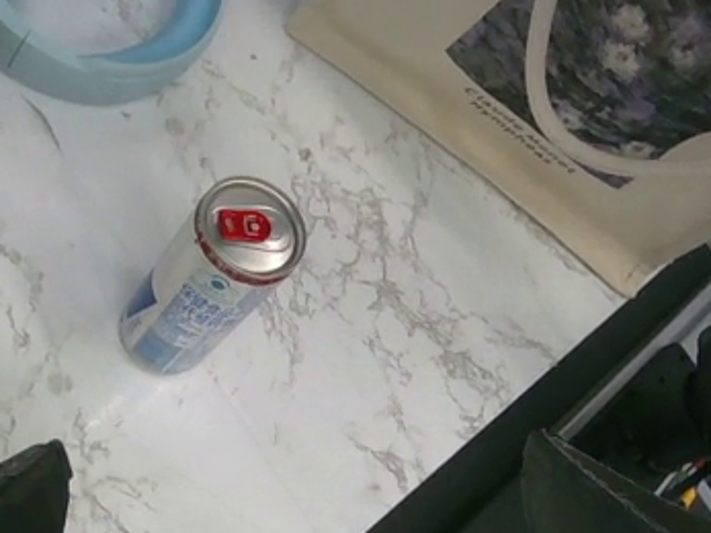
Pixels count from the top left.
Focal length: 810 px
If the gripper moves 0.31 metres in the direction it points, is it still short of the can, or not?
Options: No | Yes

No

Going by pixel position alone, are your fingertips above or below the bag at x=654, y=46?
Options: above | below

below

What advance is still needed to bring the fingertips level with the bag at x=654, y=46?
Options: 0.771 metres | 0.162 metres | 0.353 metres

0.353 metres

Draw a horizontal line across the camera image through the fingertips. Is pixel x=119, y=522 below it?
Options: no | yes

yes

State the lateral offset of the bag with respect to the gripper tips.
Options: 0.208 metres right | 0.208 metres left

0.208 metres right

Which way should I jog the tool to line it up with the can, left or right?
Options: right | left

left

